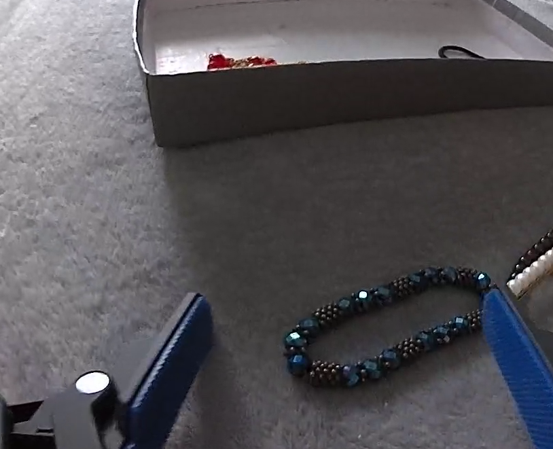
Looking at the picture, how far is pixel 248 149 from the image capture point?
0.186 metres

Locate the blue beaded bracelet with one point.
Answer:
[390, 327]

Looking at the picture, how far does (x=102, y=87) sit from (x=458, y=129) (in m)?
0.204

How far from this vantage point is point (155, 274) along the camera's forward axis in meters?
0.140

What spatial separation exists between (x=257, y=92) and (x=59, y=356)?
0.129 m

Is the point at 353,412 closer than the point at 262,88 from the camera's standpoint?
Yes

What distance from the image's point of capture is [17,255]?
0.462ft

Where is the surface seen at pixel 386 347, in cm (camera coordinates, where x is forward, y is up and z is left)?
(12.3, -3.9, -3.3)

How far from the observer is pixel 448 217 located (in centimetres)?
16.3

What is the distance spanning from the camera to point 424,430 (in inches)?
4.03

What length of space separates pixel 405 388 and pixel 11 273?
0.467 ft

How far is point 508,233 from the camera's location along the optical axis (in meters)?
0.156

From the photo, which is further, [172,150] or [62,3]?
[62,3]

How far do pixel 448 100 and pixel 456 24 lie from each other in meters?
0.167

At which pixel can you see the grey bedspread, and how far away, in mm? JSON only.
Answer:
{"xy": [9, 214], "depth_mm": 154}

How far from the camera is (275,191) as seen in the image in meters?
0.169

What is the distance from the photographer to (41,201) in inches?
6.32

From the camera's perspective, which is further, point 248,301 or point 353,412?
point 248,301

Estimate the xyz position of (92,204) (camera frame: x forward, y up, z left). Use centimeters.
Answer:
(16.1, 0.7, 7.6)
